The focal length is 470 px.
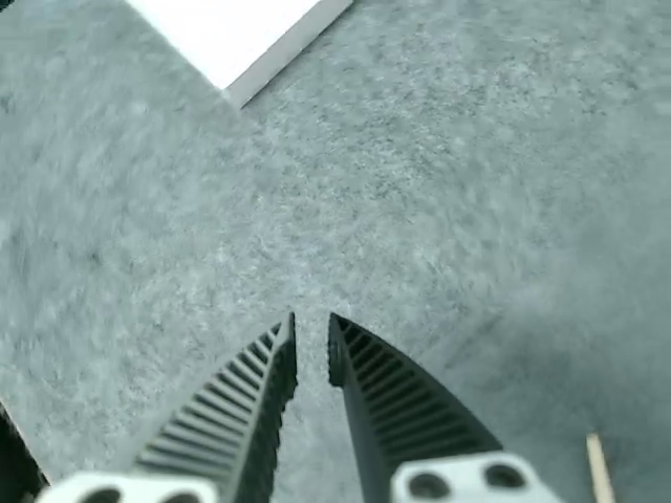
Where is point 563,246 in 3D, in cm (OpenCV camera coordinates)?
(10.0, -0.2, 20.8)

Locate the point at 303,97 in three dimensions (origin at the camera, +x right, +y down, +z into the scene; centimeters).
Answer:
(-1.6, -7.8, 23.9)

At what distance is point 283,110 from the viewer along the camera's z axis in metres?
0.24

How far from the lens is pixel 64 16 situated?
268mm

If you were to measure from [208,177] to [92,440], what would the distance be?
135 millimetres

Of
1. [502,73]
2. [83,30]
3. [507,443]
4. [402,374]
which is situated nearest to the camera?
[402,374]

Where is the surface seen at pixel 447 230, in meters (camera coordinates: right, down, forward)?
(0.052, -0.010, 0.217)

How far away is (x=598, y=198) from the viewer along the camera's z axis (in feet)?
0.69

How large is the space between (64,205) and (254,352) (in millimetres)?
186

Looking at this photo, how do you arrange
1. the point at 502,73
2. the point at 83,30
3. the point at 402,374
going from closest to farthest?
1. the point at 402,374
2. the point at 502,73
3. the point at 83,30

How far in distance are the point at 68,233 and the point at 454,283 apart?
0.19 meters

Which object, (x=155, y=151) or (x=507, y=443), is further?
(x=155, y=151)

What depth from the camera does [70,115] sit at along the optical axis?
255 millimetres

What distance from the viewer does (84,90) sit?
25.7 cm

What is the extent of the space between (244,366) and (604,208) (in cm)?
17.8

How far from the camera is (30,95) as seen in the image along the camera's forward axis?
0.26m

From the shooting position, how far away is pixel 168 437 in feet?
0.28

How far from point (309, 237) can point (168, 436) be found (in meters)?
0.15

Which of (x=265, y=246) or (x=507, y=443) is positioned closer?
(x=507, y=443)

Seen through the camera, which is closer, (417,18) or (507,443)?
(507,443)

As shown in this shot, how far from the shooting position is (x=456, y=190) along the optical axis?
220 millimetres

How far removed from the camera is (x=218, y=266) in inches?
9.01

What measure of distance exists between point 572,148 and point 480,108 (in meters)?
0.04
